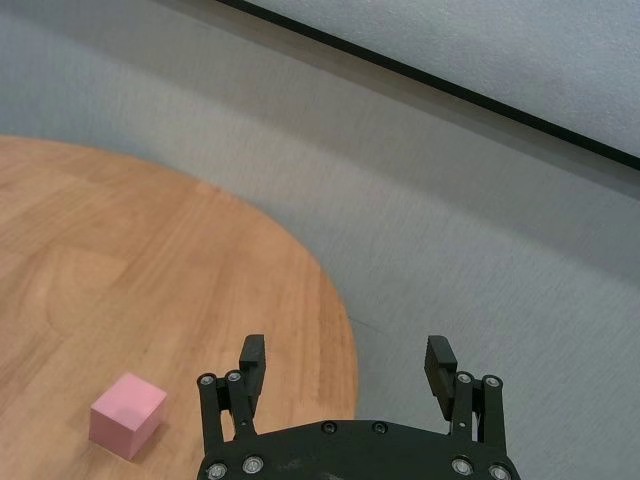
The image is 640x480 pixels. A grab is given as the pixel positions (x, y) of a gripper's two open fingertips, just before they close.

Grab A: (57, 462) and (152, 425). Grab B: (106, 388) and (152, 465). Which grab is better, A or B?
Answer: B

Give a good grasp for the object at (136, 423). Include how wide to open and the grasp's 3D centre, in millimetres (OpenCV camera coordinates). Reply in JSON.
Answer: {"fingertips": [[96, 479], [164, 388]], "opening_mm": 67, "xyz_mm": [-114, 115, 242]}

